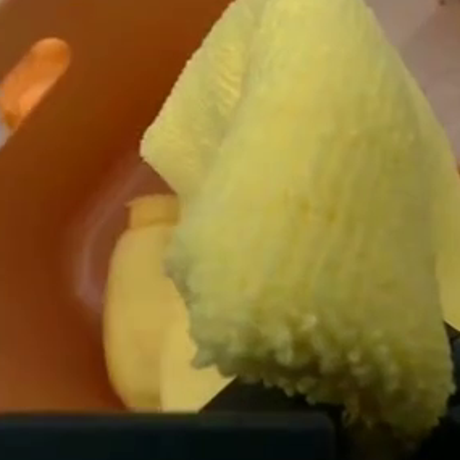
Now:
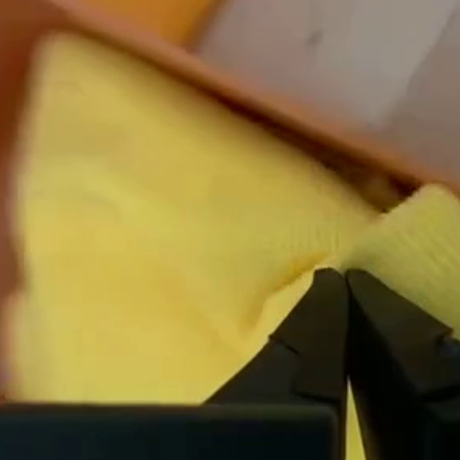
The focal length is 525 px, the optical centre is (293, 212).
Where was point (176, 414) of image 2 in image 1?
on the gripper
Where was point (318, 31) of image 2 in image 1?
hidden
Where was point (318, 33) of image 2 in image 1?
hidden
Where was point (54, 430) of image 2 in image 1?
on the gripper
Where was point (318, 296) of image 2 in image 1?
on the gripper
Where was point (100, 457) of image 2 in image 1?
on the gripper
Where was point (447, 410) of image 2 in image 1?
on the gripper
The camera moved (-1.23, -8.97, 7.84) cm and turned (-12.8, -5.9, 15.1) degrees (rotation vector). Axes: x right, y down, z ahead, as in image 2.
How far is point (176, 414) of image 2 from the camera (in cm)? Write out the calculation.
Match in image 1: it moves with the camera, so can't triangulate
Depth by eye ≈ 3.6 cm
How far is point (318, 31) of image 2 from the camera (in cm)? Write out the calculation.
Match in image 1: hidden, so can't triangulate
Depth by eye ≈ 19.2 cm
